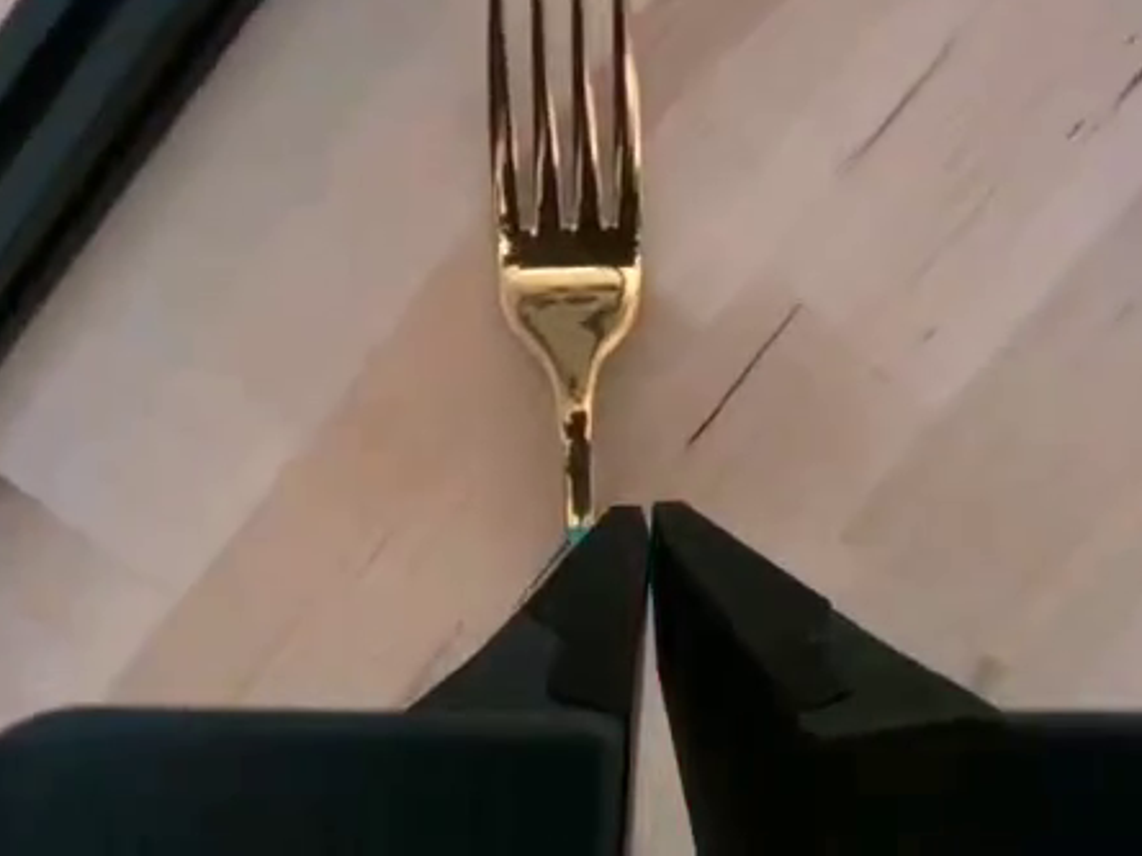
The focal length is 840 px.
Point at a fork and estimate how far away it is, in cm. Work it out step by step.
Position in the image: (572, 260)
Edge pixels: (497, 243), (636, 240)
Apparent size = √((636 - 497)² + (243 - 240)²) = 139 px
Real size ≈ 2.4 cm
Distance from the camera = focal length × real size / apparent size = 840 × 2.4 / 139 = 14.5 cm
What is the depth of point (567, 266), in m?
0.14
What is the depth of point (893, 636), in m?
0.16
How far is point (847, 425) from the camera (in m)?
0.15
